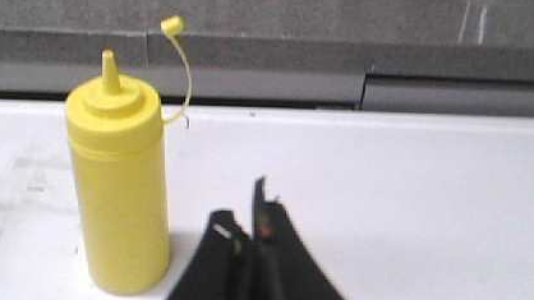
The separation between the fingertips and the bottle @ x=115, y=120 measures 28.1 centimetres.
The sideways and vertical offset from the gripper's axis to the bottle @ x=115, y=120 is 8.0 centimetres to the left and 8.6 centimetres down.
